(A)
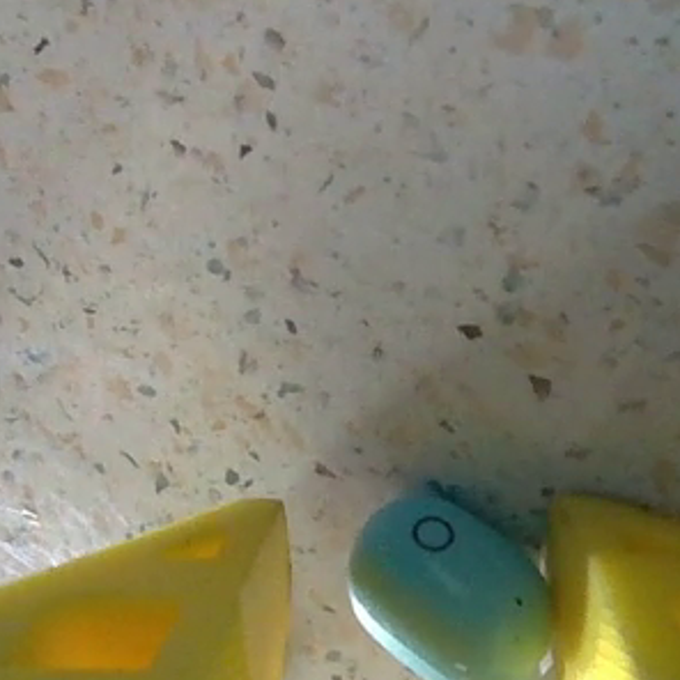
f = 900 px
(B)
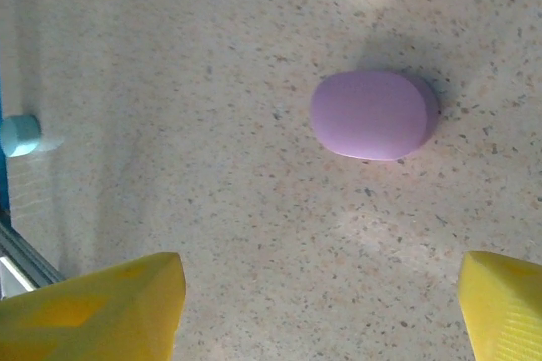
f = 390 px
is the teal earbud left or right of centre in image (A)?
right
